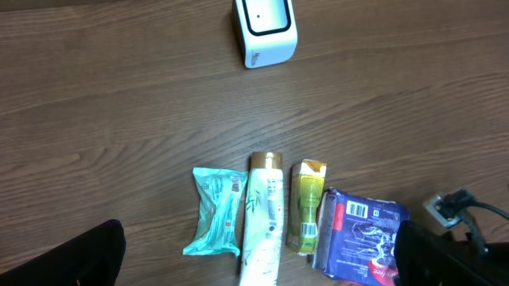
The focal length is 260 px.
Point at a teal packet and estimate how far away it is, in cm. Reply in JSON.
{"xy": [221, 183], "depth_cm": 38.4}
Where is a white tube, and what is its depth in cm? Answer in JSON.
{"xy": [266, 195], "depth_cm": 37.4}
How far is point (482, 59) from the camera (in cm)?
54.2
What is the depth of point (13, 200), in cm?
36.5
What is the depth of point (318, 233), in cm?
37.7
